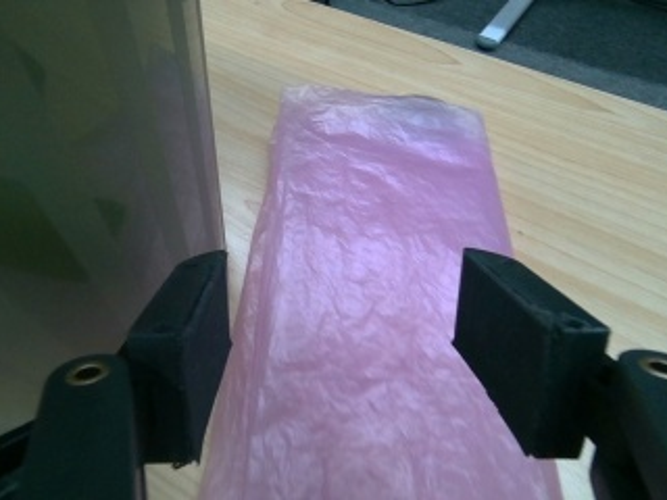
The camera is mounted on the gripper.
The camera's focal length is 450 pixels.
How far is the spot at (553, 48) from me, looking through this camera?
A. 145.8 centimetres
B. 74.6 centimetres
A
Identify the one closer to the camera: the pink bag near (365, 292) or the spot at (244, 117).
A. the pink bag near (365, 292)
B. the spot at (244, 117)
A
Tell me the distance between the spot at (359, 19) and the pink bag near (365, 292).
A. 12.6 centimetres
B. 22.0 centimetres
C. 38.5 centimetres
B
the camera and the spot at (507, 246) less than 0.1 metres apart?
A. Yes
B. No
B
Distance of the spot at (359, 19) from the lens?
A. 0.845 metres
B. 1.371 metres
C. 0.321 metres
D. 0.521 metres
C
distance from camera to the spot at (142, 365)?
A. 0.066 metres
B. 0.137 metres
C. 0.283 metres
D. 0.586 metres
A
